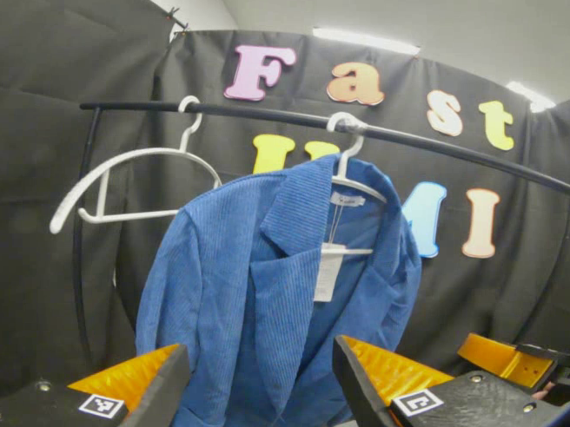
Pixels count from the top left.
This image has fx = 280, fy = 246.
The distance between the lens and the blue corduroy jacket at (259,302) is 29.1cm.
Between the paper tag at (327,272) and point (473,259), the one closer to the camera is the paper tag at (327,272).
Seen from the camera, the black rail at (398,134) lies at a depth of 33.6cm.
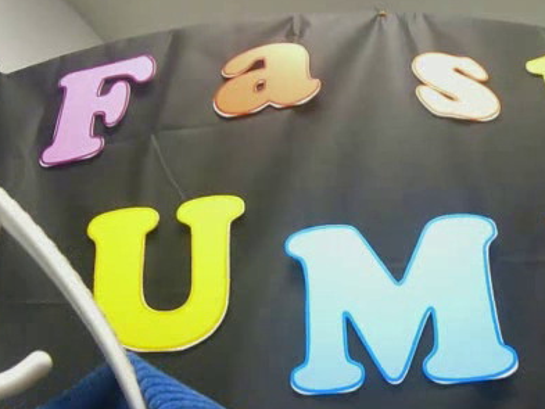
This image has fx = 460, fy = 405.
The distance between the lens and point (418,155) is 77.7cm.
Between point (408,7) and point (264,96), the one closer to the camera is point (264,96).
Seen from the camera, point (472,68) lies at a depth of 87.6cm.
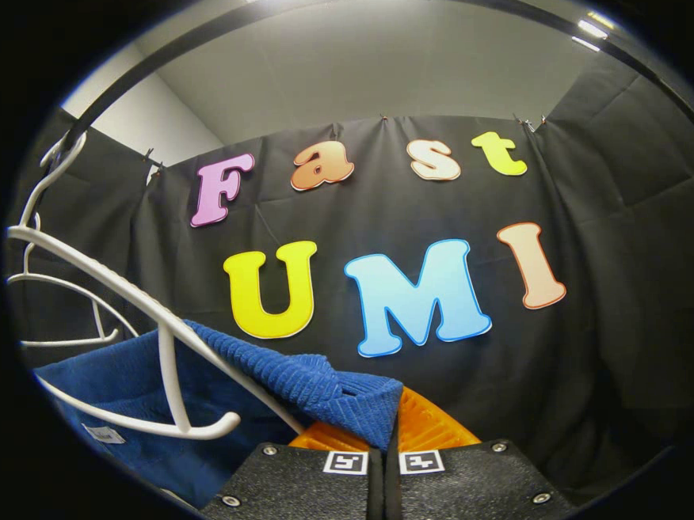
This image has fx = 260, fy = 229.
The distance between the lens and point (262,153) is 84.0cm.
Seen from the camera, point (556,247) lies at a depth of 63.1cm.
